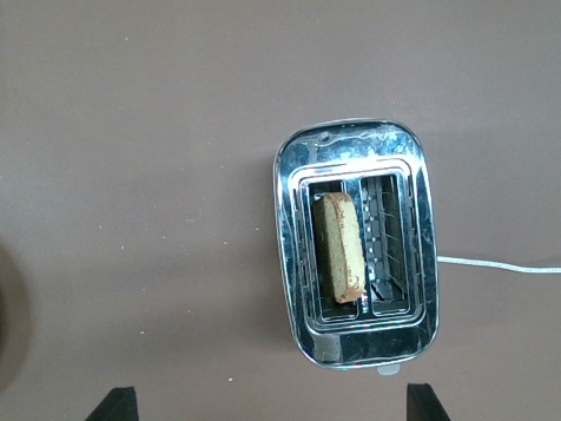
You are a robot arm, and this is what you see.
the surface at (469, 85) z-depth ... 0.605 metres.
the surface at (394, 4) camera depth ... 0.607 metres.
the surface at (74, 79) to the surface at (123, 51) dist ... 0.077 metres.
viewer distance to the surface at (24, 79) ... 0.642 metres.
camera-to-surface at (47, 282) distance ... 0.654 metres.
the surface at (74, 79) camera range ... 0.638 metres.
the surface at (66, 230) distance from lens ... 0.649 metres.
